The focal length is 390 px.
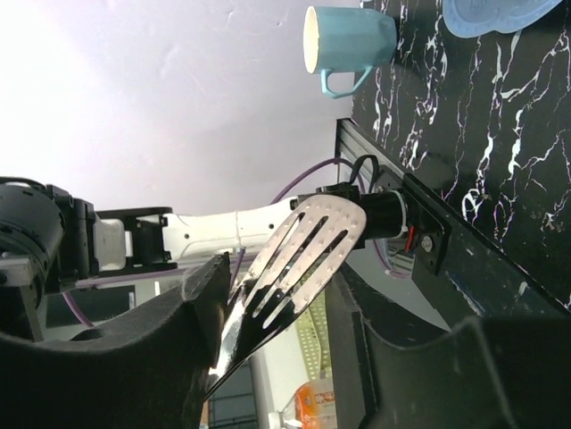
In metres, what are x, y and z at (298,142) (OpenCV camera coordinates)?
(0.027, -0.143, 0.776)

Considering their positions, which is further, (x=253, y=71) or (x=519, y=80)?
(x=253, y=71)

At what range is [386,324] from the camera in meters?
0.08

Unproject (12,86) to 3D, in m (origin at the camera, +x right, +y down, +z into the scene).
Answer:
(-0.447, -0.209, 0.641)

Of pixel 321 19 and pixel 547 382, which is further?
pixel 321 19

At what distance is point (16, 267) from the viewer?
0.510ft

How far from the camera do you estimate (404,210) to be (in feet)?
1.62

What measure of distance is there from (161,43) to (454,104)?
0.49 m

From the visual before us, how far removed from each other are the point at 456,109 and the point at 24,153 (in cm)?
70.8

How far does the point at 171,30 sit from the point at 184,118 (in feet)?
0.48

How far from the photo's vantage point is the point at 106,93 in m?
0.67

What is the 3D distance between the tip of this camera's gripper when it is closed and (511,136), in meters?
0.27

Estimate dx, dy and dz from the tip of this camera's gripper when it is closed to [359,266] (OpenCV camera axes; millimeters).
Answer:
(140, 77, 560)

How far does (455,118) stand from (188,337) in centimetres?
38.9

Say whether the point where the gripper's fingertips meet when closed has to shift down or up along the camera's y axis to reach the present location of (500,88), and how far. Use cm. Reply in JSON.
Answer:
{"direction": "up", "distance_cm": 12.8}

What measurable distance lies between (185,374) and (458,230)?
0.40m

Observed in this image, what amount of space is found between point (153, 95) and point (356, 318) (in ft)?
2.27

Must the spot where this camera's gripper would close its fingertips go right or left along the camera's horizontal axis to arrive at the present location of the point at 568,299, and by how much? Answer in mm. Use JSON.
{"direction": "right", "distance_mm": 212}

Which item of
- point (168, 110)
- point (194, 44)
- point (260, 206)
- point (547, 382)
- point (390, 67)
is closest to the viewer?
point (547, 382)

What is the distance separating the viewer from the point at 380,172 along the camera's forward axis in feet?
1.93

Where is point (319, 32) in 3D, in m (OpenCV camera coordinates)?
(0.042, -0.221, 0.470)

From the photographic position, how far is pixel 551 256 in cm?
28.8

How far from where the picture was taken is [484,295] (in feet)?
1.23

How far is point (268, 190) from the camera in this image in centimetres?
81.6

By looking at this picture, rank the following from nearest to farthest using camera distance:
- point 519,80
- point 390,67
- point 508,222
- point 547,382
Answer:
point 547,382 → point 519,80 → point 508,222 → point 390,67

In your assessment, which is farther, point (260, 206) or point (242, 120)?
point (260, 206)

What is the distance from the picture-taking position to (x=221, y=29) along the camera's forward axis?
2.145 feet
